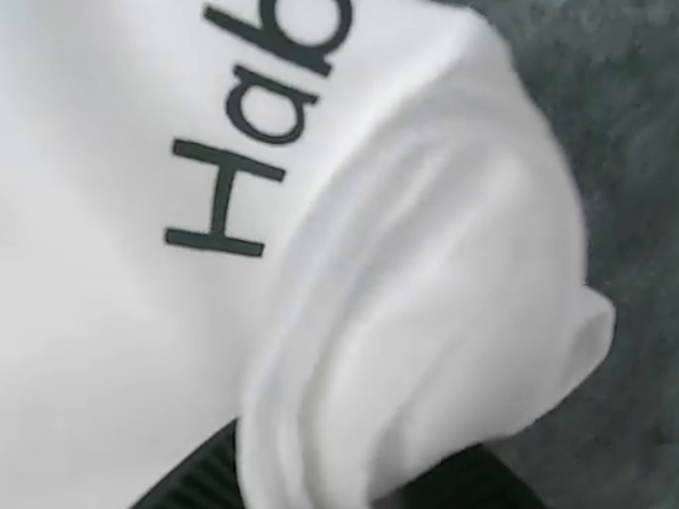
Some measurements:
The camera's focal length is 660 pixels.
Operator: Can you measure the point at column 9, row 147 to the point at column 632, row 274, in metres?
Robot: approx 0.144 metres
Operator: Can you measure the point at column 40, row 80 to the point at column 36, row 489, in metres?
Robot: approx 0.080 metres
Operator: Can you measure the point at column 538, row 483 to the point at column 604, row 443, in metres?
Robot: approx 0.022 metres
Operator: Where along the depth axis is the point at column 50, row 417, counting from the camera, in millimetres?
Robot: About 135 millimetres from the camera.
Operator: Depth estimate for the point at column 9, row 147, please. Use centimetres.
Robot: Around 12.6 centimetres.
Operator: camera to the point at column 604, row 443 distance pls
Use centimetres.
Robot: It's roughly 17.8 centimetres from the lens.
